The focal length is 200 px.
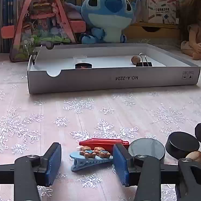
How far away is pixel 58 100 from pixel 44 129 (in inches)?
2.81

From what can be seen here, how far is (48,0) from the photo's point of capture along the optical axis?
1.501ft

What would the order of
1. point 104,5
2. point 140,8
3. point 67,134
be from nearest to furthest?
point 67,134, point 104,5, point 140,8

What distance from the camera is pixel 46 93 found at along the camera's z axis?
0.29 metres

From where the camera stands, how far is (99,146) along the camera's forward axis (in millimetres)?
174

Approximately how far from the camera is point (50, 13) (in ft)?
1.54

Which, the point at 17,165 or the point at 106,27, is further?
the point at 106,27

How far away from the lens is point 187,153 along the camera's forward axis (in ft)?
0.55

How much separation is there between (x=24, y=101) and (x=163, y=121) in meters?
0.18

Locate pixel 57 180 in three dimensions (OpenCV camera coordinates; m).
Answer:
(-0.033, 0.062, 0.145)

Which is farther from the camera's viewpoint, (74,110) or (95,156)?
(74,110)

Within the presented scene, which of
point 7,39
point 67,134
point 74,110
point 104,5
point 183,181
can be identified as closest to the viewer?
point 183,181

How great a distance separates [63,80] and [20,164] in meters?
0.20

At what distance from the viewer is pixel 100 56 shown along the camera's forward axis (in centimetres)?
51.1

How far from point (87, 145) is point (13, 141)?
0.251ft

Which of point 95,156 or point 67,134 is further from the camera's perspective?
point 67,134

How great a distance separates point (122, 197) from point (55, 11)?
46.9 centimetres

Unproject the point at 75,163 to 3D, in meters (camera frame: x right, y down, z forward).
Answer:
(-0.020, 0.050, 0.156)

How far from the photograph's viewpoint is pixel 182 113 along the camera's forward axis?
25.1cm

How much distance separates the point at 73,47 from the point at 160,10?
0.36 metres

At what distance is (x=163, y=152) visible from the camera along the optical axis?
0.533 feet

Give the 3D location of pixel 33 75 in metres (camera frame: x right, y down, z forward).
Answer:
(-0.093, -0.035, 0.271)

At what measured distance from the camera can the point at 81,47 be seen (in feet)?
1.62
